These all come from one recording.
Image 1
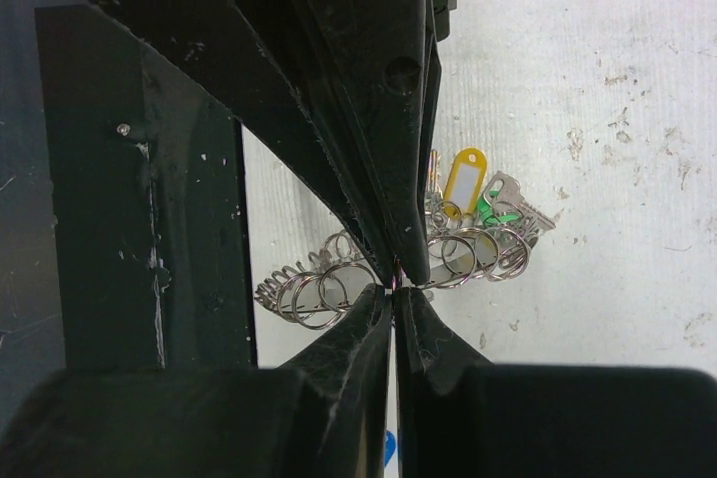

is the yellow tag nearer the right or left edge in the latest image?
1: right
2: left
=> 1
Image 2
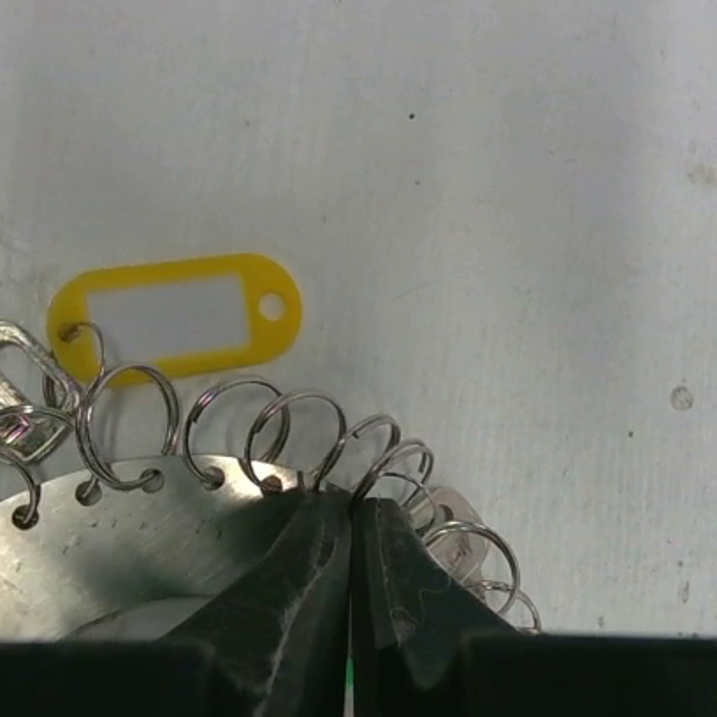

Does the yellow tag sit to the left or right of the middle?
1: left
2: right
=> 1
